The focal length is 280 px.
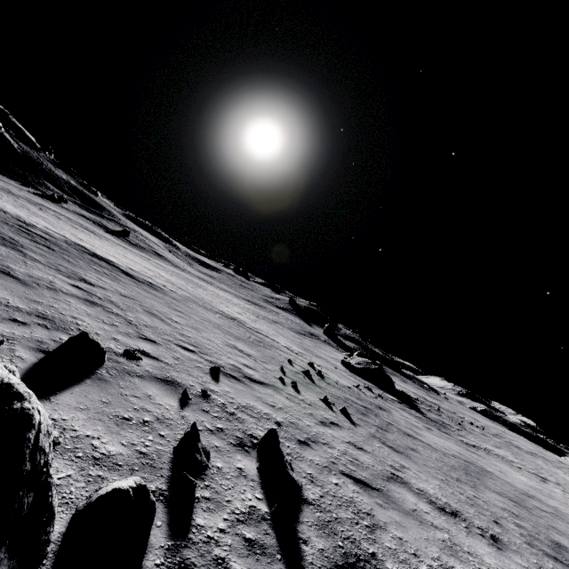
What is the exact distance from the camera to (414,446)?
10844 millimetres

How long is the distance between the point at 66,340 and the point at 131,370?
125 cm

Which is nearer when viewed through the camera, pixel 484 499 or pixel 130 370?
pixel 130 370

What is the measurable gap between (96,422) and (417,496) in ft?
22.2

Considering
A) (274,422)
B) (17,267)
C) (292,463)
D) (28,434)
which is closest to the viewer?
(28,434)

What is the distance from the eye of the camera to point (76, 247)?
607 inches

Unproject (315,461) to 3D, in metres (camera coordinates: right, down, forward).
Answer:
(0.59, 3.43, 5.50)

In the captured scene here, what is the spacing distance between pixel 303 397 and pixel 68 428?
7369mm

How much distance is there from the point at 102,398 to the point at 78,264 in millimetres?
9927

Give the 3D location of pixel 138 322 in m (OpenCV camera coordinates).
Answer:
(-4.27, 1.10, 8.31)

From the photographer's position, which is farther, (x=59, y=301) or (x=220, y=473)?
(x=59, y=301)

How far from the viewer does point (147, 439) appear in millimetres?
3701

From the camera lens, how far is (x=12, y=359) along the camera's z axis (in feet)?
12.7

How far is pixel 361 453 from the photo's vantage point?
23.7 ft

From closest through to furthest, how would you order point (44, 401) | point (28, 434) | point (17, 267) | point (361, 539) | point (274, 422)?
point (28, 434) → point (44, 401) → point (361, 539) → point (274, 422) → point (17, 267)

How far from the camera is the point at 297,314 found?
7706cm

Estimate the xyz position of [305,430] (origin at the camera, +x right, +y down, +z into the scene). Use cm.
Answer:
(50, 350, 680)

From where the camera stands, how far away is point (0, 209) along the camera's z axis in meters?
14.7

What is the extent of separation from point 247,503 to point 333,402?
820 centimetres

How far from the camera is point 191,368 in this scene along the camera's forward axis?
6.94 meters

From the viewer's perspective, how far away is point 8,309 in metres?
5.12

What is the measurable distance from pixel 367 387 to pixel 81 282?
812 inches

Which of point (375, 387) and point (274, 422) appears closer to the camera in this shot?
point (274, 422)
